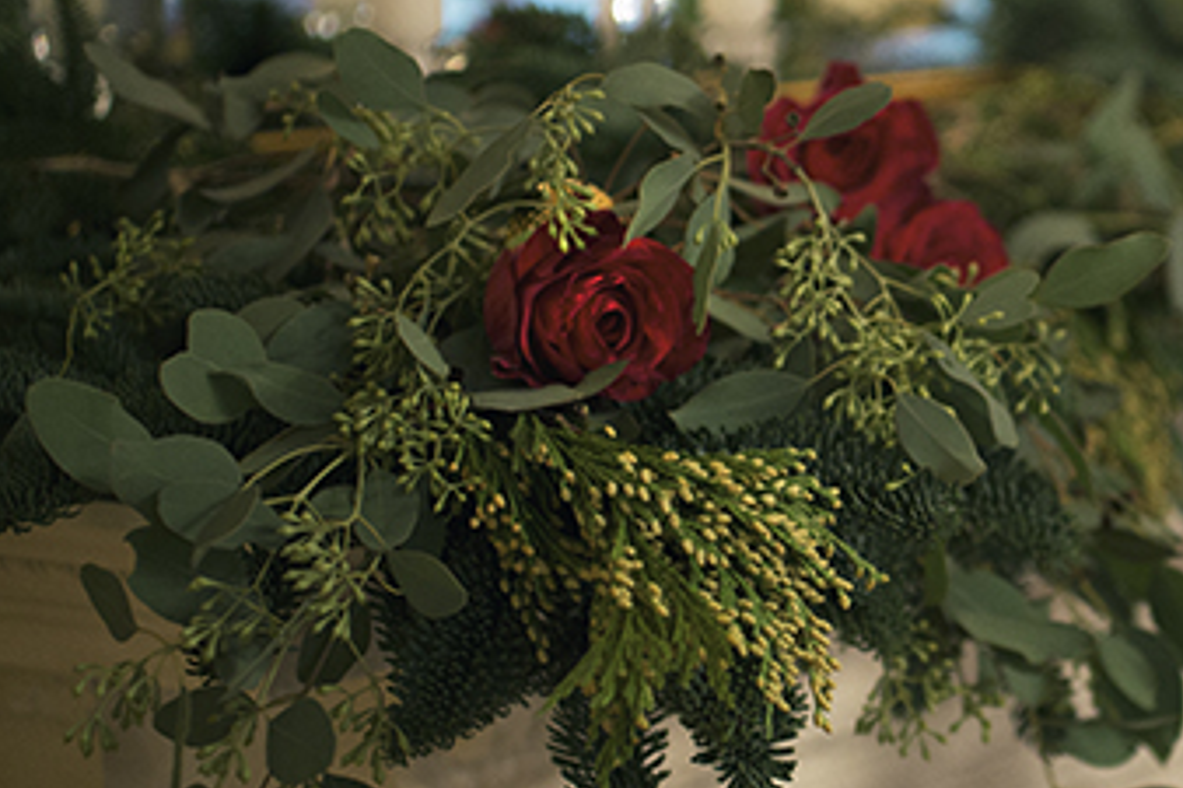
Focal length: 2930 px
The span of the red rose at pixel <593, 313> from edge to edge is 0.062 metres.
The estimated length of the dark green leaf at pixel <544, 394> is 0.046 metres.
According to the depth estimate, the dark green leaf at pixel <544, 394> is 0.869 metres from the camera.
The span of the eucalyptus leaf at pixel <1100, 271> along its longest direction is 0.047 metres.
